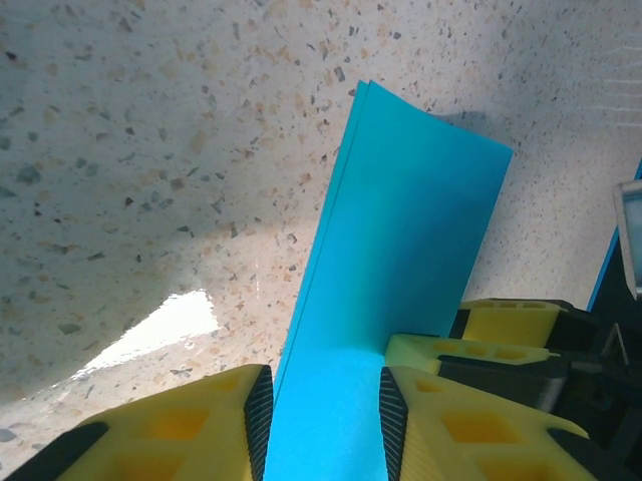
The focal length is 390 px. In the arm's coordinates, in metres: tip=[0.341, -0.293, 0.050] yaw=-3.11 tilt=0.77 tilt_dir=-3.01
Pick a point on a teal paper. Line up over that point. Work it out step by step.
Teal paper: at (415, 185)
Spot straight below the gripper: (238, 315)
Offset right in the image ~ 0.079 m
Offset up in the image ~ 0.028 m
Image right, in the arm's axes = (cos(yaw), sin(yaw)) = (cos(-3.11), sin(-3.11)) = (-1.000, -0.032)
Image up, in the arm's axes = (-sin(yaw), cos(yaw)) = (0.032, -1.000)
Move = offset right * image right + offset up * image up = 0.079 * (-1.000, -0.032) + 0.028 * (0.032, -1.000) = (-0.078, -0.031) m
Goal = tip + move = (0.341, -0.293) + (-0.078, -0.031) = (0.263, -0.324) m
Length of the move = sqrt((-0.078)**2 + (-0.031)**2) = 0.084 m
Lined up already (within 0.02 m)? 0.084 >= 0.02, so no
